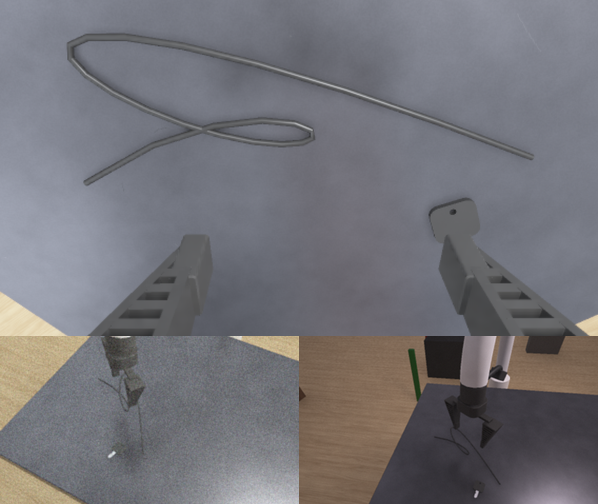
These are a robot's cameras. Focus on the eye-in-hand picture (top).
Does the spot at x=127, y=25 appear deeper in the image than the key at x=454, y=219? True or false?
False
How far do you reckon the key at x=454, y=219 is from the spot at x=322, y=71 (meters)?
Roughly 0.116 m
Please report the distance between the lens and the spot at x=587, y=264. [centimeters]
Roughly 26.8 cm
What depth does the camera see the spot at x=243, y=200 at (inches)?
Roughly 9.5 in
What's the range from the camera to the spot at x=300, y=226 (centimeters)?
Roughly 25.0 cm
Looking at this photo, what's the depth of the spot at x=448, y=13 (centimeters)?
Roughly 19.3 cm
